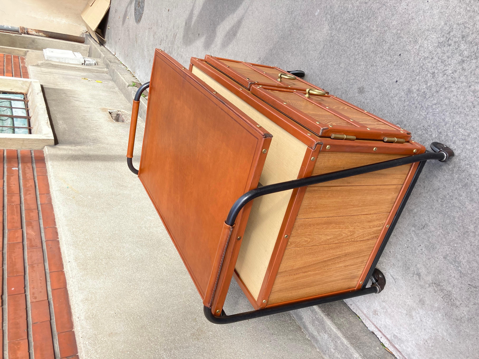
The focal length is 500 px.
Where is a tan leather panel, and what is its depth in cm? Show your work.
Position in the image: (196, 162)
Edge pixels: (180, 65), (207, 302)
Apparent size = sqrt((207 - 180)**2 + (302 - 65)**2) = 239 px
Physical size ~ 66.9 cm
Distance from the camera = focal length * physical size / apparent size = 500 * 66.9 / 239 = 140.0 cm
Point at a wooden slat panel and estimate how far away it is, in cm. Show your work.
Position in the image: (348, 200)
Edge pixels: (301, 205), (397, 196)
Apparent size = sqrt((397 - 301)**2 + (205 - 196)**2) = 96 px
Physical size ~ 24.6 cm
Distance from the camera = focal length * physical size / apparent size = 500 * 24.6 / 96 = 128.1 cm
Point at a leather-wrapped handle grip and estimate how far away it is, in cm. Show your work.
Position in the image: (134, 126)
Edge pixels: (130, 170), (140, 86)
Apparent size = sqrt((140 - 130)**2 + (170 - 86)**2) = 85 px
Physical size ~ 30.4 cm
Distance from the camera = focal length * physical size / apparent size = 500 * 30.4 / 85 = 178.8 cm
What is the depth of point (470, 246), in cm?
130.1
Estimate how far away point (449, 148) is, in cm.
134.0
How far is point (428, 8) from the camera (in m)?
1.411
